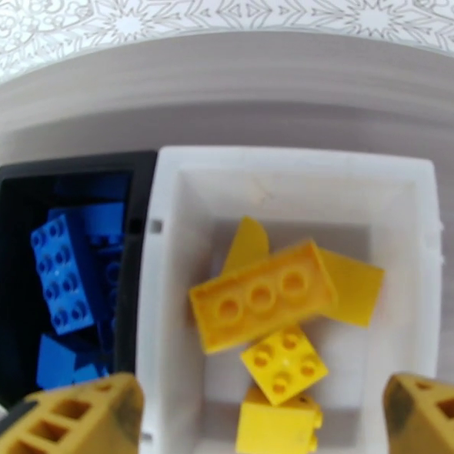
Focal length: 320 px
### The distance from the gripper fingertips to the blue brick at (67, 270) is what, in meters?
0.134

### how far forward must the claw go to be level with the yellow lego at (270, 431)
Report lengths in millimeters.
25

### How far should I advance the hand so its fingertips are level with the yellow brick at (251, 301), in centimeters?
5.7

